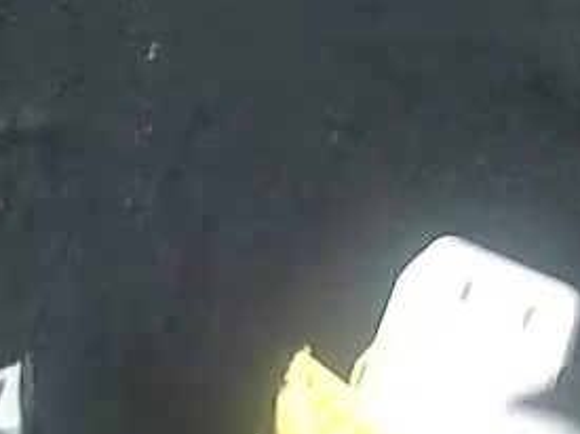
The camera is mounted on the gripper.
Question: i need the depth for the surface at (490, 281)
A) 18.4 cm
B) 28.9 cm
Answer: A

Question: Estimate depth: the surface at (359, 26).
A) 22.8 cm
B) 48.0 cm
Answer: A

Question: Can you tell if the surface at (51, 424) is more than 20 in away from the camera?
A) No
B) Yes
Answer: A

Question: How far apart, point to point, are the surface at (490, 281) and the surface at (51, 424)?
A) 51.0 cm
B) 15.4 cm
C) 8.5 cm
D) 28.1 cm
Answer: C

